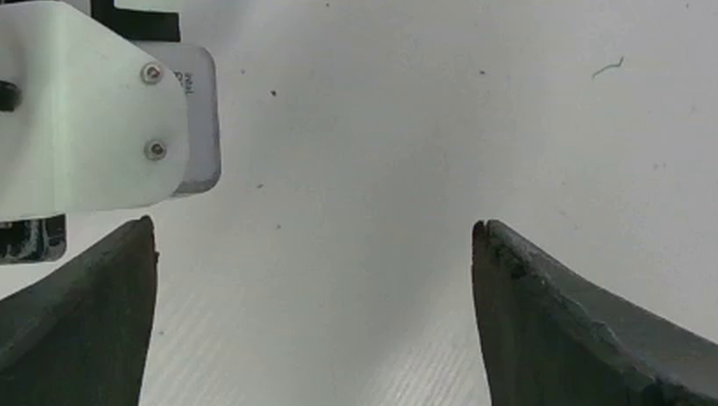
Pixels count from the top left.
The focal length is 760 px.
Question: Looking at this photo, is the spot at pixel (x=37, y=389) farther from the camera than the spot at pixel (x=364, y=136)? (yes/no)
Answer: No

Question: I want to know how far the spot at pixel (x=371, y=7) is from the camera. (in millimeters)
Answer: ~360mm

Question: Along the viewing direction, how far away is the spot at pixel (x=9, y=308), in millimeters?
Answer: ~98mm

Question: Distance of the spot at pixel (x=471, y=94) from the lens, in millimeters?
Answer: ~356mm

Question: Please report the distance between the lens and the spot at pixel (x=223, y=248). (in millimeters)
Answer: ~349mm

Question: Where along the depth axis is the spot at pixel (x=509, y=188), counting from the camera, in millimeters?
Answer: ~352mm

Question: The spot at pixel (x=371, y=7) to the spot at pixel (x=509, y=188), how far, in millimeters?
Answer: ~108mm

Question: Estimate the true distance between the spot at pixel (x=9, y=308) and the spot at pixel (x=471, y=94). (in millimeters)
Answer: ~284mm

